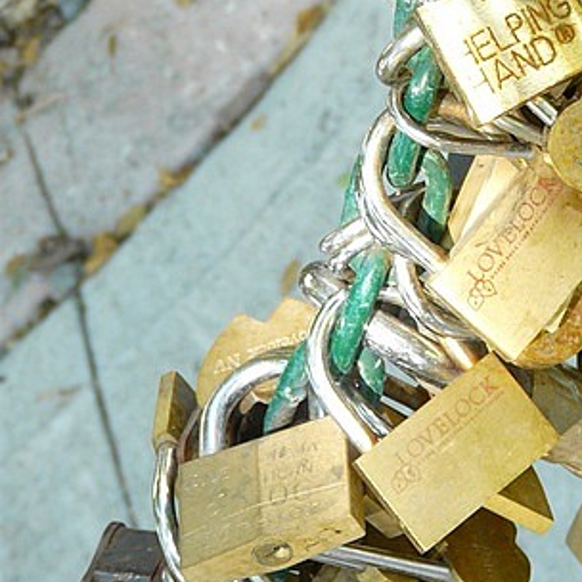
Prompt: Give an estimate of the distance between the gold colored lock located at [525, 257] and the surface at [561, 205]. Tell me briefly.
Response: That's roughly 1.5 cm.

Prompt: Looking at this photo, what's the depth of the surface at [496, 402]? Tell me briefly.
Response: Estimated at 60.1 cm.

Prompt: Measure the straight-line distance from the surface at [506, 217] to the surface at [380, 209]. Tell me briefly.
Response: roughly 2.8 cm

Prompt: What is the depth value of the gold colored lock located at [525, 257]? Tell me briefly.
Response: About 58.5 cm.

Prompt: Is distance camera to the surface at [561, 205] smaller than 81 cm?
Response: yes

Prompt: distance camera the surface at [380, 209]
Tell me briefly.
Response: Approximately 58.8 cm.

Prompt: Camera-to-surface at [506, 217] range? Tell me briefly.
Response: I'd estimate 58.8 cm.

